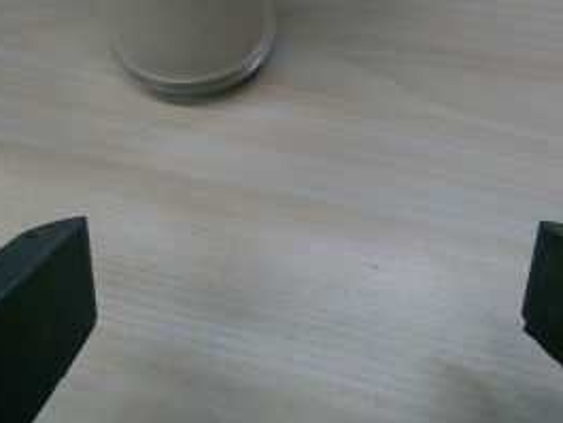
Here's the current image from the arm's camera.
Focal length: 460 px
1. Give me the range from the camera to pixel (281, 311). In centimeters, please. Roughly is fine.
About 18 centimeters.
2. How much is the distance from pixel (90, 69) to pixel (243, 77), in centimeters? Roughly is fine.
approx 9 centimeters
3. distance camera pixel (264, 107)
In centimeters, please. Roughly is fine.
Somewhere near 24 centimeters.
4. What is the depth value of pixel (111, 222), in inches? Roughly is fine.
Depth: 8 inches.
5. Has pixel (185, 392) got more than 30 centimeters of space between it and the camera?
nope
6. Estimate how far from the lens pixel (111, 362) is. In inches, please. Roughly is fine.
7 inches from the camera.
